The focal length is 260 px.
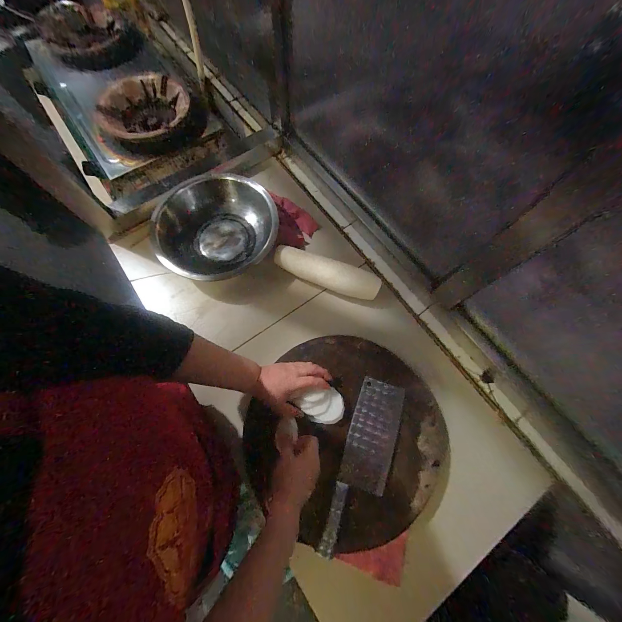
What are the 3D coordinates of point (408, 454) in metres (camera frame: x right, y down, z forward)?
(0.187, 0.275, 0.504)

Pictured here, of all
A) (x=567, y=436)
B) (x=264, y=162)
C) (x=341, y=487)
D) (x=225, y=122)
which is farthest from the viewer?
(x=225, y=122)

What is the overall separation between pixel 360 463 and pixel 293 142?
783 mm

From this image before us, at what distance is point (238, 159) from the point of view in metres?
0.73

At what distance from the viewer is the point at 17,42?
2.995ft

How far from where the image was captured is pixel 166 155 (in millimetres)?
727

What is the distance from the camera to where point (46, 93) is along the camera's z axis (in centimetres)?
88.2

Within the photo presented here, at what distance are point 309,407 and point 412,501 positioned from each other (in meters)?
0.24

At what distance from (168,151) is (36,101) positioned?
658 millimetres

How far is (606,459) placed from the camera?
0.49 m

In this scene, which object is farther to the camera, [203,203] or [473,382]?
[203,203]

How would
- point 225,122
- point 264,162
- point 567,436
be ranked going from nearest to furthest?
point 567,436, point 264,162, point 225,122

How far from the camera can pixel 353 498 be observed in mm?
475

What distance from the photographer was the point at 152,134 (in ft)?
2.27

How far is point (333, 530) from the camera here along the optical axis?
0.45 metres

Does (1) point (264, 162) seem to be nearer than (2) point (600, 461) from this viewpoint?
No

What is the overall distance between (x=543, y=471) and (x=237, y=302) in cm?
73.3

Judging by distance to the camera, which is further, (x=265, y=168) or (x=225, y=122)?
(x=225, y=122)

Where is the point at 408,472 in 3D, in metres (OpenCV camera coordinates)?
(0.183, 0.302, 0.494)

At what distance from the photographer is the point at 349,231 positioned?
699 mm

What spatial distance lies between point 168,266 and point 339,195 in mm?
446

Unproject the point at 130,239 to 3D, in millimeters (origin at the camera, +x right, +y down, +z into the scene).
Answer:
(-453, -179, 663)

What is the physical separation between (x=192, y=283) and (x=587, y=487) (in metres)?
0.91
